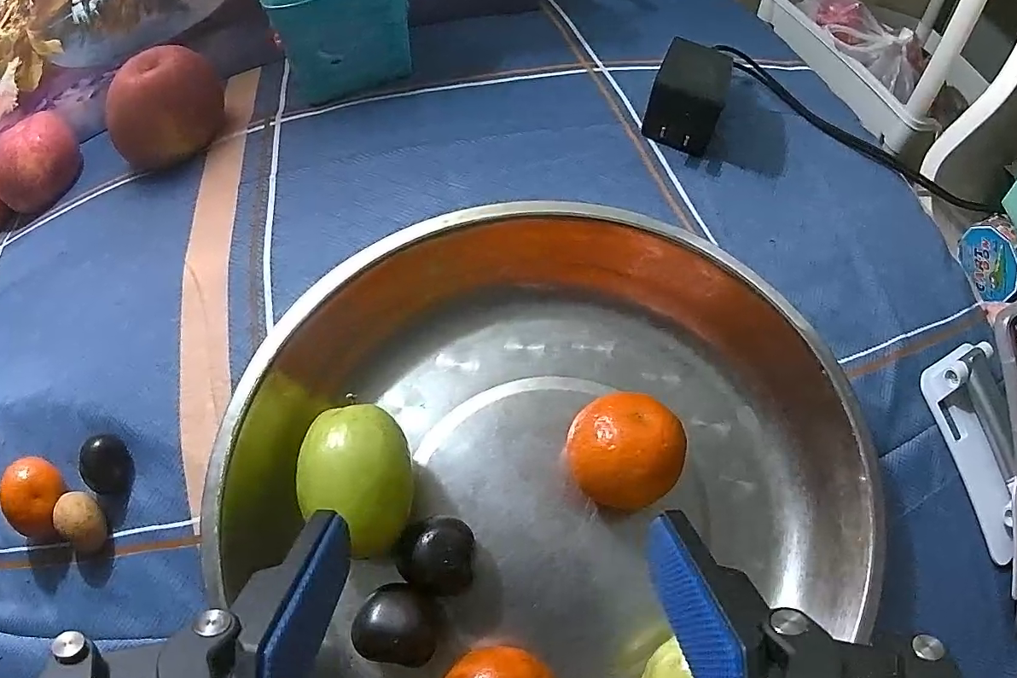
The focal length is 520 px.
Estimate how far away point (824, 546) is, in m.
0.160
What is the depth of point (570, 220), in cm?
19.5
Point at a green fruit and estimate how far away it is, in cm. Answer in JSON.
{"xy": [352, 457], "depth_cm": 15.5}
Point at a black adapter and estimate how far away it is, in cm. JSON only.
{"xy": [689, 91], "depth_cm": 22.1}
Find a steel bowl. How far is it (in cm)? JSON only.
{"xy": [490, 322], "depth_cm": 21.1}
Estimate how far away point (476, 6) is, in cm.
30.8
